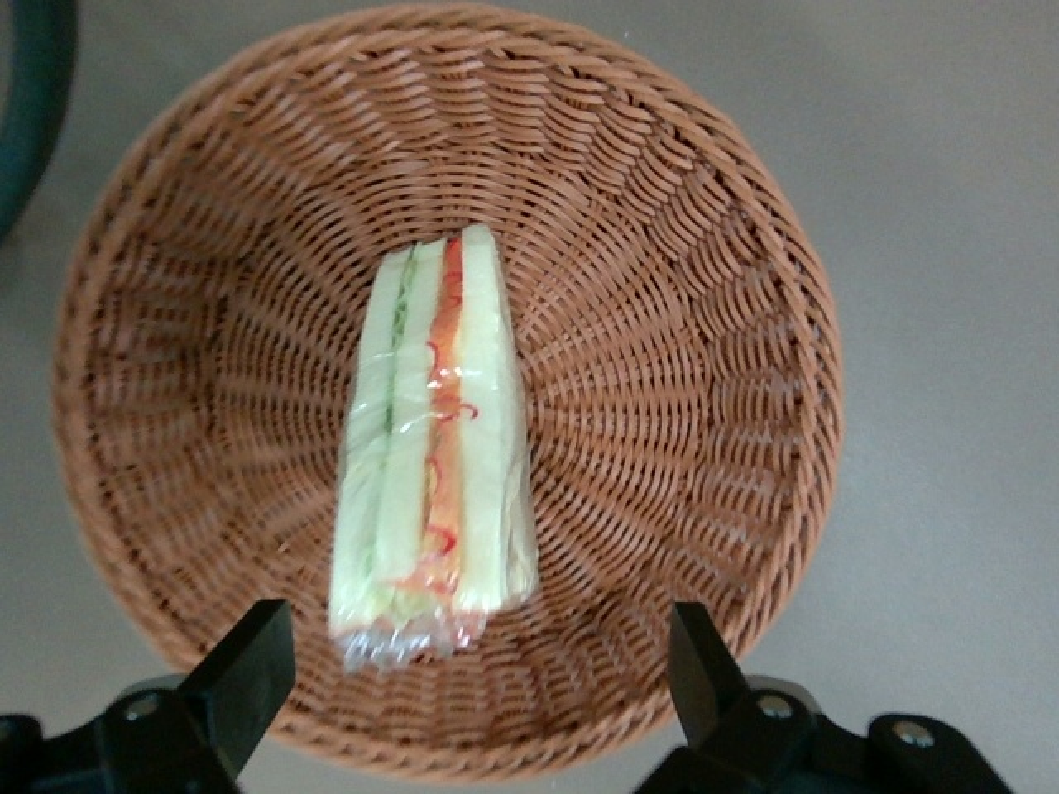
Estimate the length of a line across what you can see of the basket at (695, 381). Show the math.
Actual span: about 28.7 cm
Edges: (123, 162), (774, 614)
Span in the image = sqrt((774 - 123)^2 + (614 - 162)^2) = 793 px
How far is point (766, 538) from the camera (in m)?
0.245
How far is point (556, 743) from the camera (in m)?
0.250
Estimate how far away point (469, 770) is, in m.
0.255
